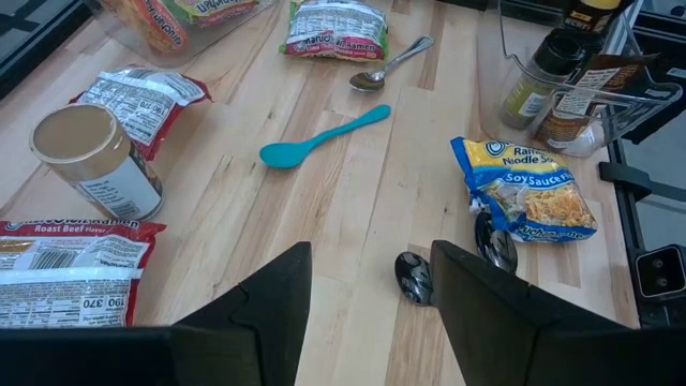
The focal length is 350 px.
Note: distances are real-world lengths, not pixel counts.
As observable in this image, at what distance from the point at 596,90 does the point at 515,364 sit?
394 mm

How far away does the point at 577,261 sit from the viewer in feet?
1.178

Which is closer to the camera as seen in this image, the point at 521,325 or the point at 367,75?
the point at 521,325

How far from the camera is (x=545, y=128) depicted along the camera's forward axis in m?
0.411

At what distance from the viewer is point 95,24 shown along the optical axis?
1.569 feet

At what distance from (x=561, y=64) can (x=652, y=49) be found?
35.3 cm

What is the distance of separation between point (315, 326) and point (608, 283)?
0.298 meters

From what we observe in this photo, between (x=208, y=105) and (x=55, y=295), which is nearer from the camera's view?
(x=55, y=295)

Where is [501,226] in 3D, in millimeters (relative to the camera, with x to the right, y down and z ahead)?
(151, 29, 335)

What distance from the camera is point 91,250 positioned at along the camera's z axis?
0.285 metres

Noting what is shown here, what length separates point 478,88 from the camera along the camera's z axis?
0.480 metres

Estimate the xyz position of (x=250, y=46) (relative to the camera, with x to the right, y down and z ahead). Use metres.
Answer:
(-0.132, -0.209, 0.481)

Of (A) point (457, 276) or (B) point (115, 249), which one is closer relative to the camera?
(A) point (457, 276)

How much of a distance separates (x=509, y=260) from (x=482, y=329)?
294 millimetres

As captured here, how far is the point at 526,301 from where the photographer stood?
67 millimetres

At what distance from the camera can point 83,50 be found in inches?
17.74

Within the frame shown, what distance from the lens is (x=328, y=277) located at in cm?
33.0
